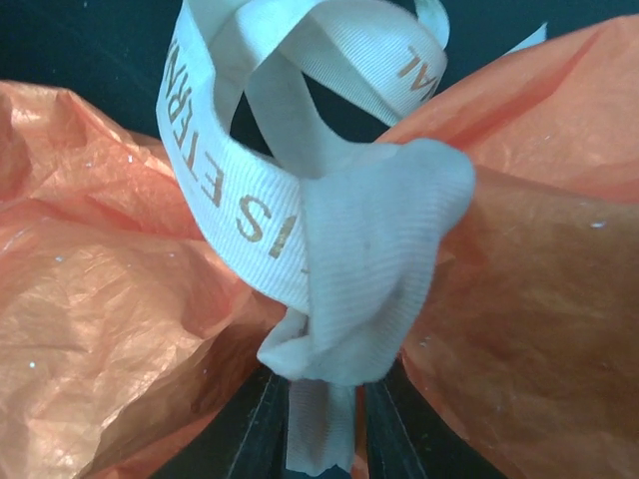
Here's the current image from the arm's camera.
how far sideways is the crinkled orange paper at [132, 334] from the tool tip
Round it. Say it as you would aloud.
four centimetres to the left
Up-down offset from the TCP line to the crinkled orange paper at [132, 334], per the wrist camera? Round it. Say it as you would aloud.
two centimetres up
